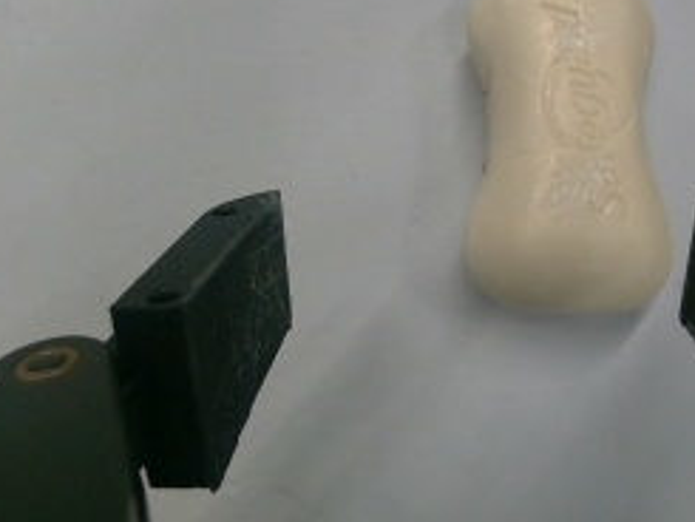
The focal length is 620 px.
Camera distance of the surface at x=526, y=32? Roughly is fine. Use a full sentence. The range from the camera to the surface at x=526, y=32 is 0.15 m.
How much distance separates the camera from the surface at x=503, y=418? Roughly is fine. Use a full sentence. Judging by eye, the surface at x=503, y=418 is 0.15 m from the camera.
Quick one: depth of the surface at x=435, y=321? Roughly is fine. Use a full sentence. The camera sees the surface at x=435, y=321 at a depth of 0.16 m.
